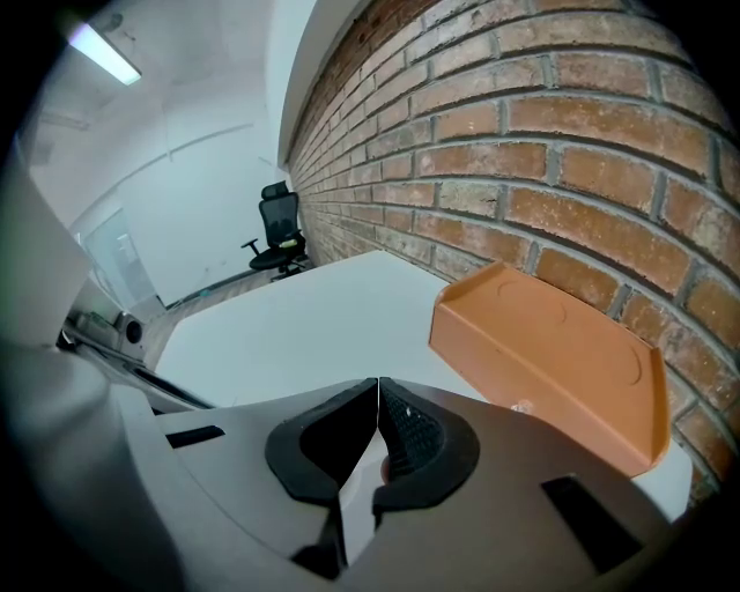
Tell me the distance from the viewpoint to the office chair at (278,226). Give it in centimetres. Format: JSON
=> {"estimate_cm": 165.0}
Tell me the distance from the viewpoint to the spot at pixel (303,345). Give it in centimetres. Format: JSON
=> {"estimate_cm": 22.4}
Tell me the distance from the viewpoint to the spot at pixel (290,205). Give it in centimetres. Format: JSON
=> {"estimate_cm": 159.3}
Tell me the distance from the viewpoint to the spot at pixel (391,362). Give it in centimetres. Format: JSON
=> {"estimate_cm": 19.1}
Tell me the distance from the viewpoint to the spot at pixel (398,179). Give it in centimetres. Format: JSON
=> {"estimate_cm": 33.6}
